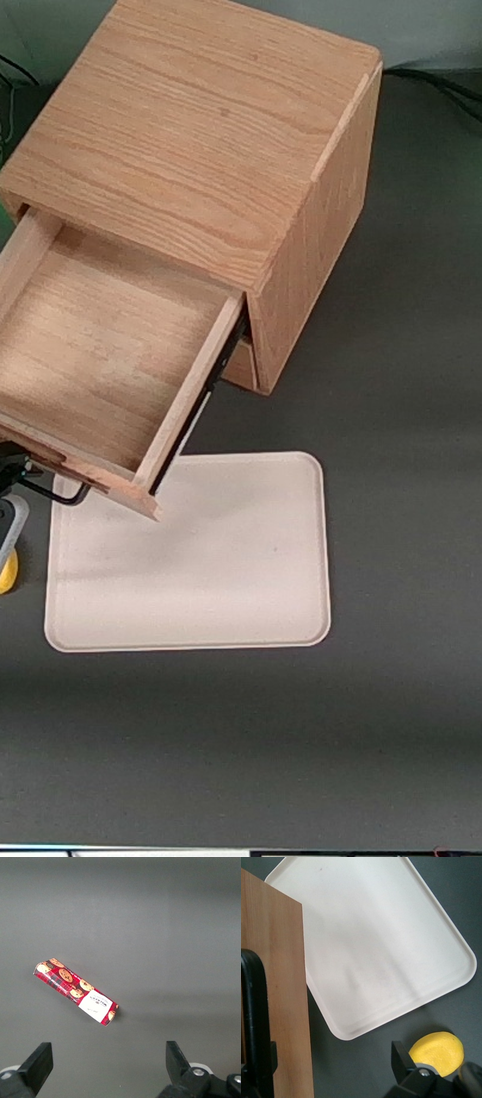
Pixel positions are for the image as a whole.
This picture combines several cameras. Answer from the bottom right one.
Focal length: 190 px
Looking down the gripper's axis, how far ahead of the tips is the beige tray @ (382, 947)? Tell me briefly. 192 millimetres.
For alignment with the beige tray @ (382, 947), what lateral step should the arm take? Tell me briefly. 74 millimetres to the right or so.
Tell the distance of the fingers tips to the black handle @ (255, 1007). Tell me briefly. About 72 millimetres.
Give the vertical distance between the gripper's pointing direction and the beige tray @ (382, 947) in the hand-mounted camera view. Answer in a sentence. I'd say 81 millimetres up.
